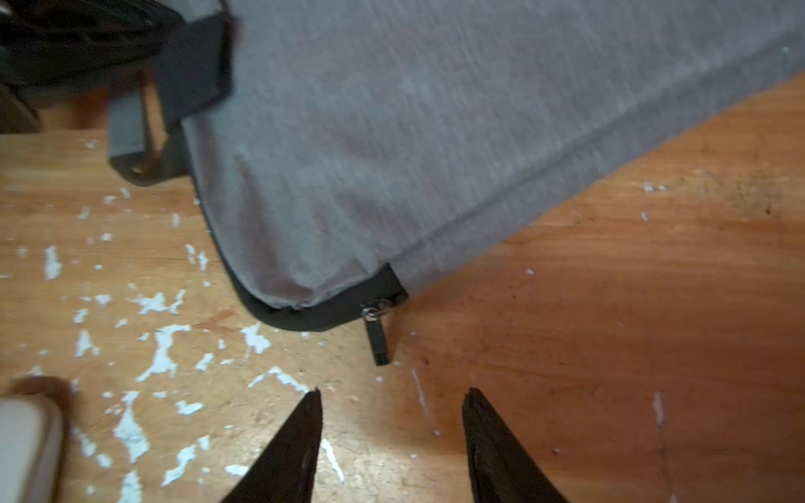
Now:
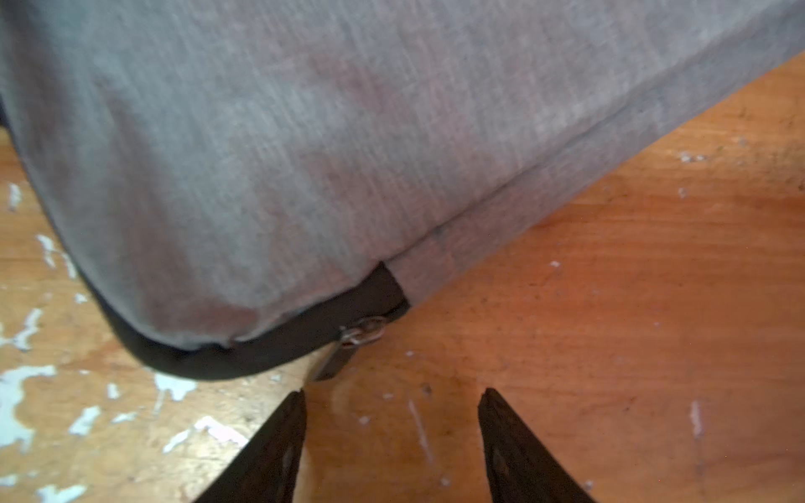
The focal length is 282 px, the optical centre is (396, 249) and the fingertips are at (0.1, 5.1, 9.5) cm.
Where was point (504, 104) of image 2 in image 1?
[466, 161]
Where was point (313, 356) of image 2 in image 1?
[345, 328]
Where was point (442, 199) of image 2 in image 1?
[426, 222]
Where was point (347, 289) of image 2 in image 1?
[365, 279]
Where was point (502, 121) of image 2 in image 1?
[465, 171]
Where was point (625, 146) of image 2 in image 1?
[569, 184]
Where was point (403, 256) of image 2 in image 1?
[401, 259]
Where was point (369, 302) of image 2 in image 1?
[379, 288]
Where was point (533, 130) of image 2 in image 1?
[488, 177]
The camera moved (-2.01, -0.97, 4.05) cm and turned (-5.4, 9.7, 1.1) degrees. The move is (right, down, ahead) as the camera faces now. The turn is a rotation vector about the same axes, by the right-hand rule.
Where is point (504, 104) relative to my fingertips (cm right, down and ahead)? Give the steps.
Match in image 1: (466, 161)
Lens distortion: small
With the camera's turn undone = (466, 161) rotated by (5.4, -9.7, -1.1) degrees = (416, 133)
Parallax in x = 416 − 504 = -88 px
Pixels from centre = 416 − 396 = 20 px
Depth = (focal length × move right − pixels from centre × move ahead) / parallax = (282 × (-2.01) − 20 × 4.05) / (-88) = (-566.82 − 81) / (-88) = -647.82 / (-88) = 7.4 cm
Right of the camera ≈ 2.8 cm
Down from the camera ≈ -3.5 cm
Offset = (right, down, depth) − fingertips = (2.8, -3.5, 7.4) − (0.1, 5.1, 9.5) = (2.7, -8.6, -2.1) cm
Is that point where the fingertips would close? no
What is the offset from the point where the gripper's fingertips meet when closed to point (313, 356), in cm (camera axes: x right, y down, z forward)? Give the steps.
Match in image 1: (345, 328)
Lens distortion: small
With the camera's turn undone = (345, 328) rotated by (5.4, -9.7, -1.1) degrees = (297, 304)
Parallax in y = 304 − 356 = -52 px
Pixels from centre = 304 − 249 = 55 px
Depth = (focal length × move down − pixels from centre × move ahead) / parallax = (282 × (-0.97) − 55 × 4.05) / (-52) = (-273.54 − 222.75) / (-52) = -496.29 / (-52) = 9.5 cm
Right of the camera ≈ -2.8 cm
Down from the camera ≈ 3.4 cm
Offset = (right, down, depth) − fingertips = (-2.8, 3.4, 9.5) − (0.1, 5.1, 9.5) = (-2.9, -1.7, 0.0) cm
Is that point where the fingertips would close? maybe
